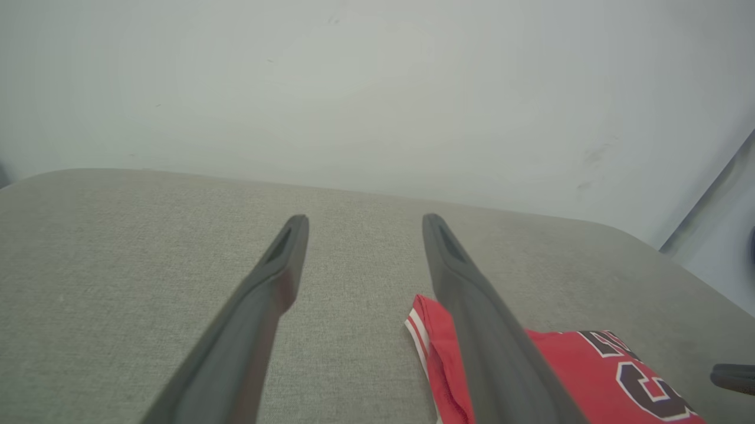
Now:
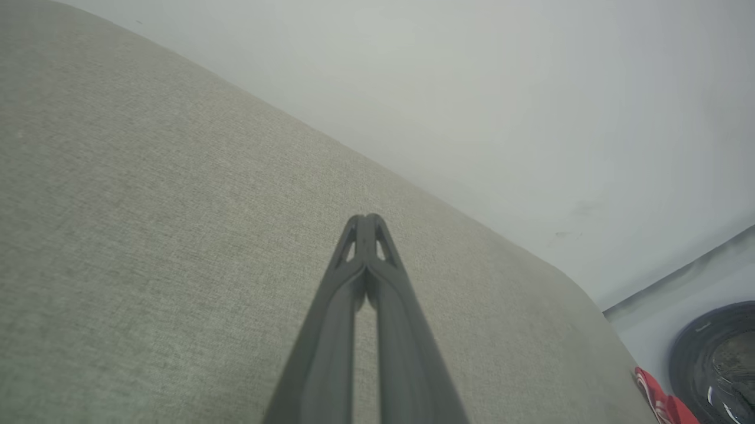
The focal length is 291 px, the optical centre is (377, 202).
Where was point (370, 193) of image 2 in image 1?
[369, 227]
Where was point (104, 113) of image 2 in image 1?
[121, 253]
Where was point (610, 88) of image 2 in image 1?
[563, 35]
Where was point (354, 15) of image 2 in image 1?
[304, 76]
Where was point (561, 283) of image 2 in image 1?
[595, 237]
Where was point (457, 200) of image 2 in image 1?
[466, 194]
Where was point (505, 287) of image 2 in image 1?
[531, 265]
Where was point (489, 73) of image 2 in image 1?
[442, 72]
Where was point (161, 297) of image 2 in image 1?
hidden
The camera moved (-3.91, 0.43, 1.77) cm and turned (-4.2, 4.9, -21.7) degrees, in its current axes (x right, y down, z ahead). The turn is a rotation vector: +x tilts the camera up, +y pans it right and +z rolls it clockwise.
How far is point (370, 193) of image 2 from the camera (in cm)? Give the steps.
Match in image 1: (369, 227)
Lens distortion: small
Corrected for the turn = (369, 227) rotated by (4.2, -4.9, 21.7) degrees = (340, 197)
Shift in x = 340 - 370 = -30 px
Pixels from centre = 340 - 377 = -37 px
Depth = (focal length * move right - pixels from centre * move ahead) / shift = (291 * (-3.91) - (-37) * 1.77) / (-30) = (-1137.81 - (-65.49)) / (-30) = -1072.32 / (-30) = 35.7 cm
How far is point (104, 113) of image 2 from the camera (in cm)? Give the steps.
Match in image 1: (121, 253)
Lens distortion: too large to triangulate
Depth: about 21.9 cm
